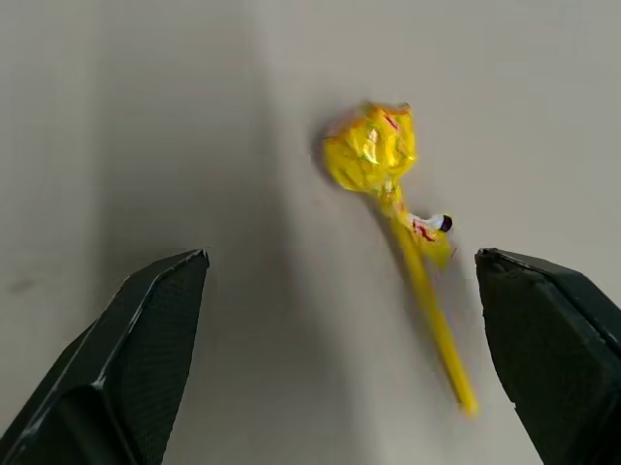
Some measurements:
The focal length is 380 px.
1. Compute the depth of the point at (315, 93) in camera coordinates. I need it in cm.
12.1 centimetres.
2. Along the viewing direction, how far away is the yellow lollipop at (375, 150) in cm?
10.2 centimetres.
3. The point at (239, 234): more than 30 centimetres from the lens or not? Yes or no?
No.
